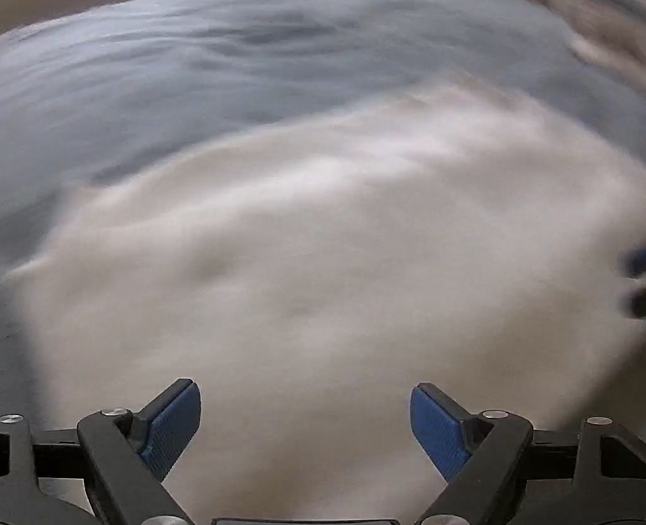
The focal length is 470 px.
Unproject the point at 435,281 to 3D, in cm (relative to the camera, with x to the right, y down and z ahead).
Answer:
(5.8, 1.0, 24.4)

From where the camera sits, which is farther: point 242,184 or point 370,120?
point 370,120

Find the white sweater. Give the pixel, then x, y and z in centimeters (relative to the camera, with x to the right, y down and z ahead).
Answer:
(341, 267), at (0.9, 0.3, 24.6)

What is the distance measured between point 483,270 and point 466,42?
485 millimetres

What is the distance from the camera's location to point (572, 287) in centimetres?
24.4

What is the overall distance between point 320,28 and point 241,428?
1.934 ft

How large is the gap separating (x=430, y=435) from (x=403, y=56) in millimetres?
521

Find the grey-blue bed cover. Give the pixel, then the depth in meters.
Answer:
(151, 71), 0.508 meters

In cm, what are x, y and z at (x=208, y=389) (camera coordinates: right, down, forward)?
(-5.0, 5.5, 19.8)

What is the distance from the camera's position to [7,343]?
236 millimetres

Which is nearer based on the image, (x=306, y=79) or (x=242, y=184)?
(x=242, y=184)

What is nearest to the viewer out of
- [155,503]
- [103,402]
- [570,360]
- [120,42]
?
[155,503]

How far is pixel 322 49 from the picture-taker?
1.819ft

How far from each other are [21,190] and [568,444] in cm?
41.5

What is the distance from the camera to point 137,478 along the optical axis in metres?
0.07

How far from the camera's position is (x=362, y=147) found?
1.128ft

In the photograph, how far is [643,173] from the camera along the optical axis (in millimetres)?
329

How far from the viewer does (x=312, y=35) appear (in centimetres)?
59.4

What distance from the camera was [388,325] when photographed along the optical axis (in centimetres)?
22.4
